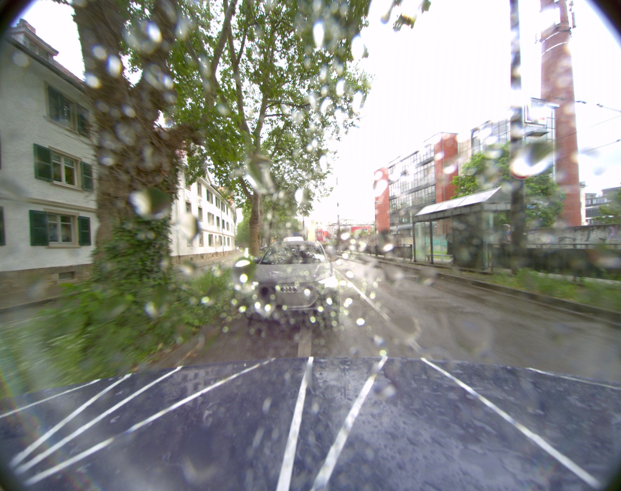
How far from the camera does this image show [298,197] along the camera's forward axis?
62.5 feet

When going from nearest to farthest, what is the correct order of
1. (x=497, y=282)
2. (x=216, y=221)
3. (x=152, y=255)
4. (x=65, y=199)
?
(x=152, y=255)
(x=497, y=282)
(x=65, y=199)
(x=216, y=221)

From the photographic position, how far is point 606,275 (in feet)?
17.1

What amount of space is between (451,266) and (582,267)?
5.04m

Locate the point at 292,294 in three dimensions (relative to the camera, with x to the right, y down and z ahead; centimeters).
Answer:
(-32, 77, 359)

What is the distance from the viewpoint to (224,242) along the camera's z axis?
121 feet

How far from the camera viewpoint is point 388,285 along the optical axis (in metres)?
8.18

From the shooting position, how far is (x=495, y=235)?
26.9 feet

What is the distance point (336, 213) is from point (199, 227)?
16.9m

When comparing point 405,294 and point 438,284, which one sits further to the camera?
point 438,284

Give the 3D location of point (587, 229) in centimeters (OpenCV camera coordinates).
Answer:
(1499, -101, 1187)

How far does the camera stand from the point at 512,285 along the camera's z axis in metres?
6.28

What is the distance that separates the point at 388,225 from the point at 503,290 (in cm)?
4276

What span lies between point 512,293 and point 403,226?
3906 cm

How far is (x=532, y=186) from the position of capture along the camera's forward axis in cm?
2191

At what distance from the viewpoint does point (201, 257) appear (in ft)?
83.3

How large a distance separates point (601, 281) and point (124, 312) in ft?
32.1

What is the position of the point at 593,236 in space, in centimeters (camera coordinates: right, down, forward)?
(1510, -59, 1167)

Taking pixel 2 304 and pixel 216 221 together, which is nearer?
pixel 2 304

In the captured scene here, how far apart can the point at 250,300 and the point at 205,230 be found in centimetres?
2628

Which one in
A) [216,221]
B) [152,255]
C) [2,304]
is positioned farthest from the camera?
[216,221]

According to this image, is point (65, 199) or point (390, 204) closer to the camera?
point (65, 199)

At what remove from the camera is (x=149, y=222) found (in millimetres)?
3658
